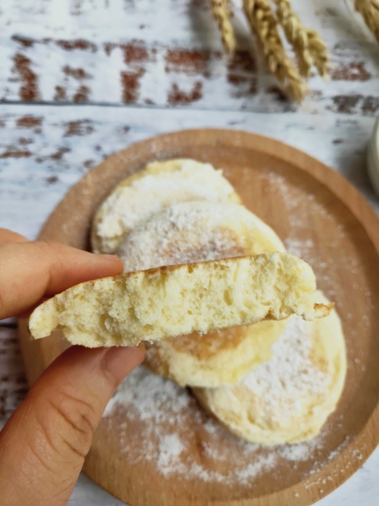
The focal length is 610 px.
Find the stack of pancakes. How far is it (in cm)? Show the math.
Pixel: (237, 358)
Edges: (140, 171), (310, 437)
Size in the image = sqrt((310 - 140)^2 + (437 - 171)^2) = 316 px
Physical size: about 13.5 cm
Distance = focal length * physical size / size in the image = 610 * 13.5 / 316 = 26.1 cm
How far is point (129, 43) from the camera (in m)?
0.342
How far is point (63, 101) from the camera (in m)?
0.331
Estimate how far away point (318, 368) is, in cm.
26.7
